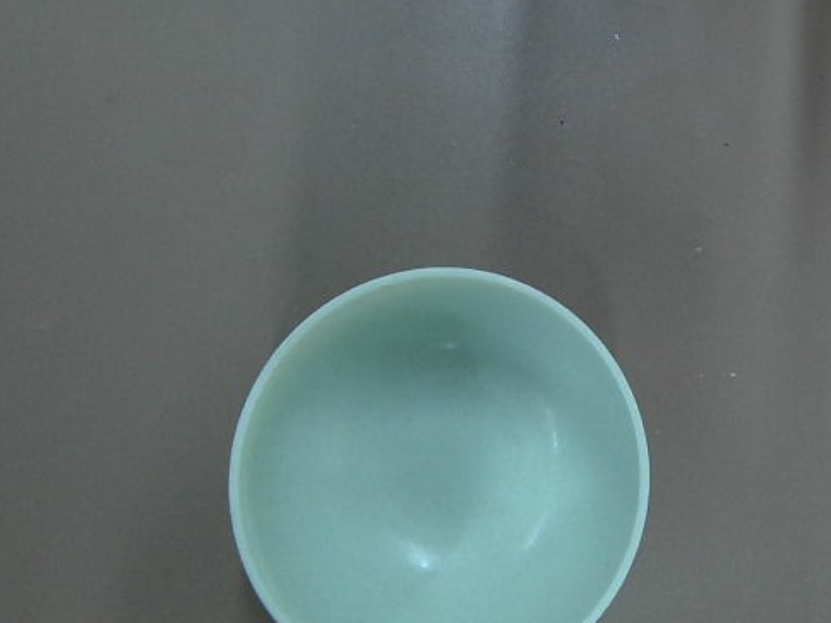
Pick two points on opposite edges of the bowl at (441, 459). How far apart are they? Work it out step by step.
Physical size: about 13.5 cm
Edge pixels: (230, 471), (648, 471)
Size in pixels = 648 - 230 = 418 px
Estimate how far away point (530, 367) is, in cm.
29.9
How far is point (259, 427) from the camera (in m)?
0.261
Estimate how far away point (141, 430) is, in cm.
30.6
